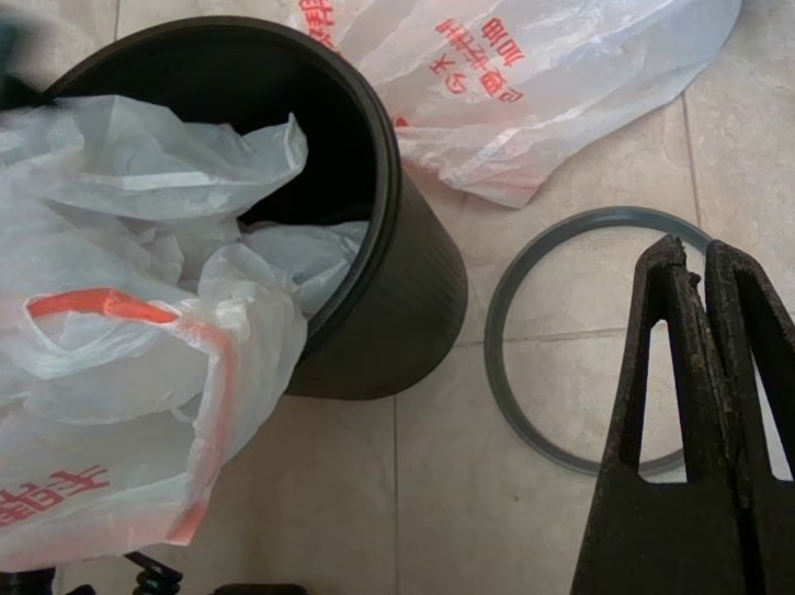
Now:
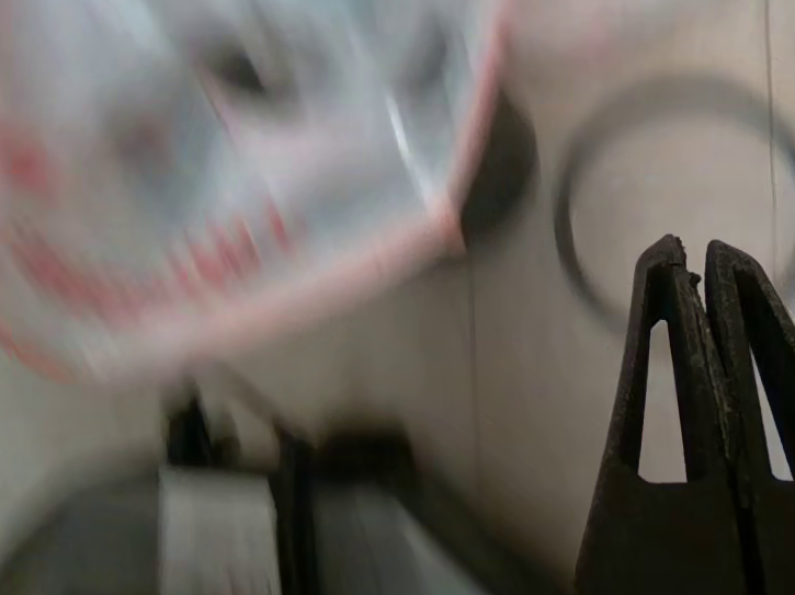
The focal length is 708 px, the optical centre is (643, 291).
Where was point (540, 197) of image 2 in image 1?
[470, 333]
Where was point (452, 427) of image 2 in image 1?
out of view
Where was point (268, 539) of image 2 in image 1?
out of view
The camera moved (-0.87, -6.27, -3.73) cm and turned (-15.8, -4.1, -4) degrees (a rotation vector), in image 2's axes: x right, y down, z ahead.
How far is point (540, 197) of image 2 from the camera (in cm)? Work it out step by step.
In image 1: (470, 333)
Lens distortion: small
Without the rotation = (470, 333) rotated by (15.8, 4.1, 4) degrees = (524, 126)
Shift in y = 126 − 197 = -71 px
Pixels from centre = 126 − 291 = -165 px
Depth = (focal length × move down − pixels from centre × move ahead) ÷ shift = (708 × (-6.27) − (-165) × (-3.73)) ÷ (-71) = (-4439.16 − 615.45) ÷ (-71) = -5054.61 ÷ (-71) = 71.2 cm
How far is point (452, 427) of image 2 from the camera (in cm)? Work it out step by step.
In image 1: out of view, so can't triangulate
Estimated depth ≈ 72.1 cm
